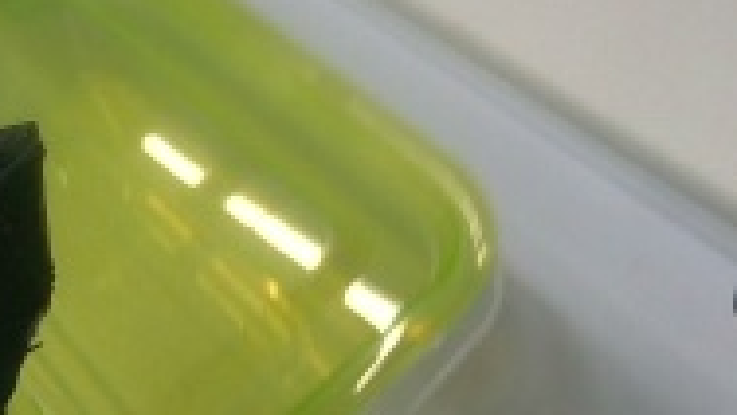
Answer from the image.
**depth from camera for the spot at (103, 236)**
approximately 20.9 cm

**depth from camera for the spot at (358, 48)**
approximately 25.2 cm

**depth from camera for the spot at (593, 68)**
approximately 23.3 cm

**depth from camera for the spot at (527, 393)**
approximately 19.2 cm

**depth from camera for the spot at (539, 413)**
approximately 19.0 cm

